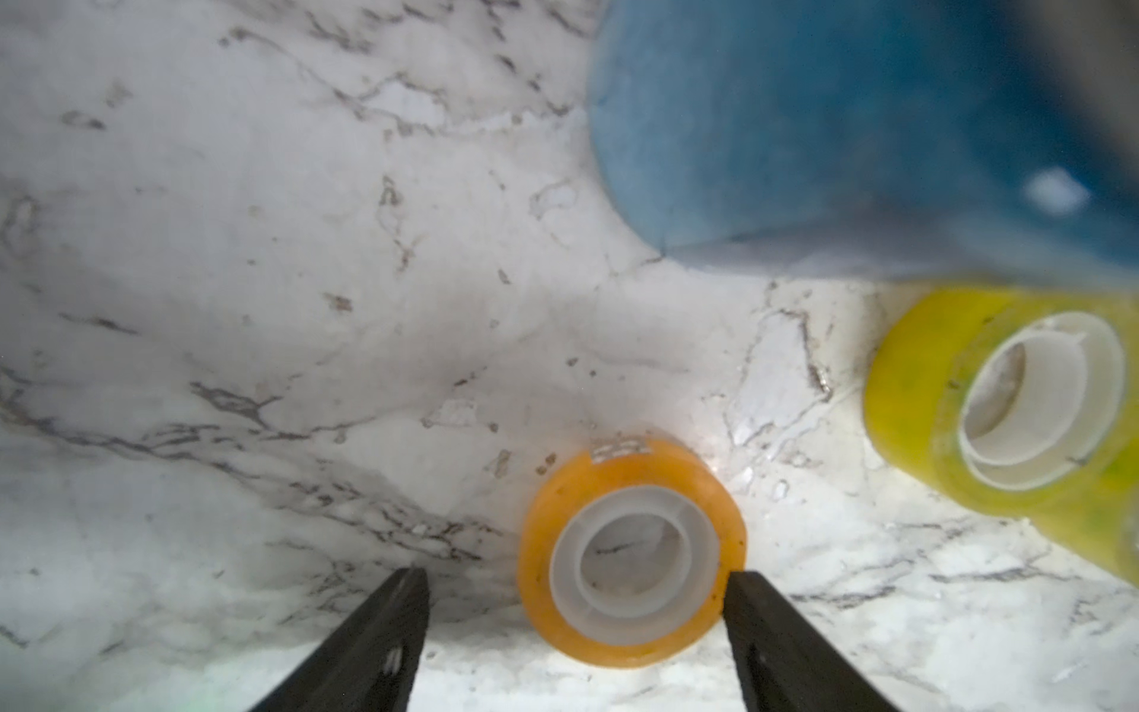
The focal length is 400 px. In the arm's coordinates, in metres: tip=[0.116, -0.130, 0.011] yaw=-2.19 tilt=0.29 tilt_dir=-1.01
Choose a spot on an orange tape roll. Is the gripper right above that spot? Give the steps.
Orange tape roll: at (630, 553)
Where the gripper would land: (575, 589)
Offset right in the picture ≈ 0.015 m
Offset up in the picture ≈ 0.005 m
Picture right, in the arm's axes = (cos(yaw), sin(yaw)) = (cos(-2.19), sin(-2.19)) = (-0.580, -0.814)
Picture up, in the arm's axes = (-sin(yaw), cos(yaw)) = (0.814, -0.580)
Move = offset right × picture right + offset up × picture up = 0.015 × (-0.580, -0.814) + 0.005 × (0.814, -0.580) = (-0.005, -0.015) m
Goal = tip + move = (0.116, -0.130) + (-0.005, -0.015) = (0.111, -0.145) m
Distance to move = √((-0.005)² + (-0.015)²) = 0.016 m
Lined up (within 0.02 m)? 0.016 < 0.02, so yes
